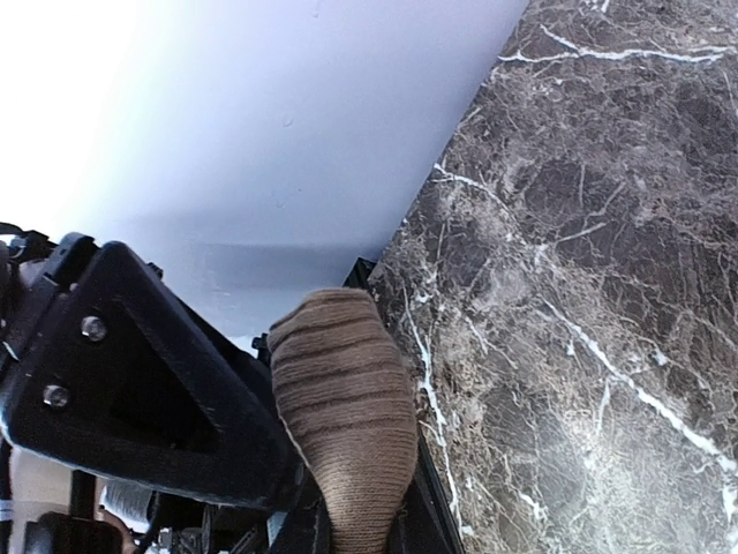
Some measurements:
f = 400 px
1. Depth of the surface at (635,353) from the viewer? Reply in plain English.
Somewhere near 20.3 cm.
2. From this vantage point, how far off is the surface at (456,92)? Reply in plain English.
Roughly 47.7 cm from the viewpoint.
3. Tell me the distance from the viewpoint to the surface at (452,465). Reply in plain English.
The surface at (452,465) sits about 31.8 cm away.
